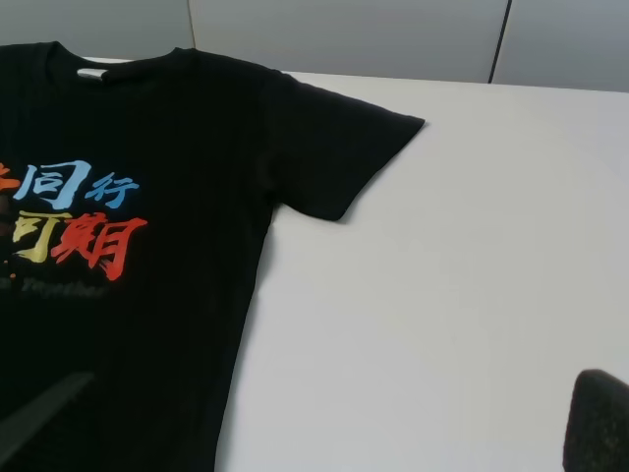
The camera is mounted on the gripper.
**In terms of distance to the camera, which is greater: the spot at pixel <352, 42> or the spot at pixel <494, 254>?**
the spot at pixel <352, 42>

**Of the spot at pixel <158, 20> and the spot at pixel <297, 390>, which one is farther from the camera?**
the spot at pixel <158, 20>

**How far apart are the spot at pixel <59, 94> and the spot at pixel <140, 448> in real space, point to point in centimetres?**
about 41.3 centimeters

